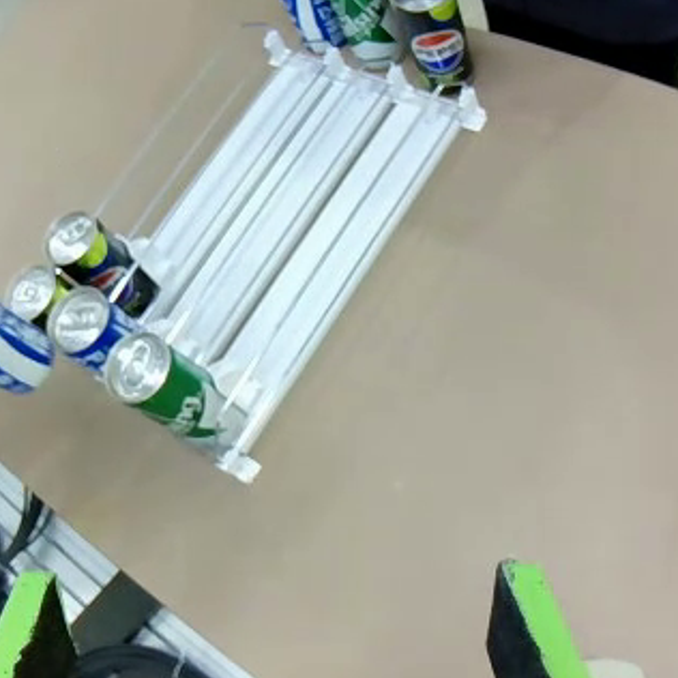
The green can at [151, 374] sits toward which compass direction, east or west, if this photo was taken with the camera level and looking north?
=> West
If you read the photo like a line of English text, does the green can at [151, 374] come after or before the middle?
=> Before
